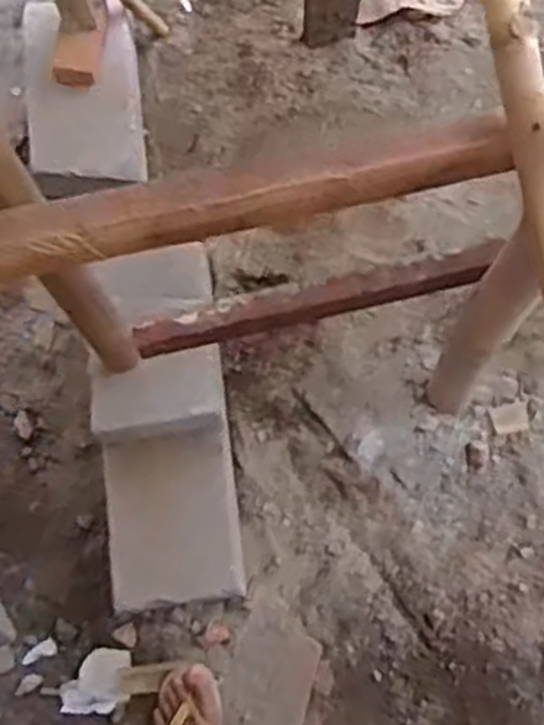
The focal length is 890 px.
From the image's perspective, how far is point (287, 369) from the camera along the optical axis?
4.959ft

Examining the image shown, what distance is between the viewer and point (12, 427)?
5.337 feet

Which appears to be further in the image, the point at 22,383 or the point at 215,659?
the point at 22,383

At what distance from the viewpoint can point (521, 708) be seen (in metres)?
1.31

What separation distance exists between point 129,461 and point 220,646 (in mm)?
345

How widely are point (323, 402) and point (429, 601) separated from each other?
35.4cm

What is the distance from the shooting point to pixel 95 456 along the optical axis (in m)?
1.55

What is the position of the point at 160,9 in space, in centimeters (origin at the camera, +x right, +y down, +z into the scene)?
(-22.0, -69.5, 172.8)

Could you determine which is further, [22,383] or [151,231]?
[22,383]

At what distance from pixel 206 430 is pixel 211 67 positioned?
755 mm

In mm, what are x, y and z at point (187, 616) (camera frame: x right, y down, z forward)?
(-135, 407, 1450)

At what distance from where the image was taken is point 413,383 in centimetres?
144.0

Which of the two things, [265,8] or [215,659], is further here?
[265,8]

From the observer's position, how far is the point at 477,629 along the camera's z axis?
1.34m

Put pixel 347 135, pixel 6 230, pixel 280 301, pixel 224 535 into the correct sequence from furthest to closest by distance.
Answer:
pixel 347 135
pixel 224 535
pixel 280 301
pixel 6 230

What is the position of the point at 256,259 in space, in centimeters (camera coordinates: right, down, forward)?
(-2.7, -18.3, 156.3)

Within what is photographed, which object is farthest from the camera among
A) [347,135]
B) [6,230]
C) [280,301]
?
[347,135]

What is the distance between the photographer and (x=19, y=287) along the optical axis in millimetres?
1668

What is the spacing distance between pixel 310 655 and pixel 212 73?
1069mm

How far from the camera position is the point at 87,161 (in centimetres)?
166.8

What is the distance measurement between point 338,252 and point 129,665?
0.76m

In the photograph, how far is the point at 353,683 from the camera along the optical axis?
139.7 cm

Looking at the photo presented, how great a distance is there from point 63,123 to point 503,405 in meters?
0.95
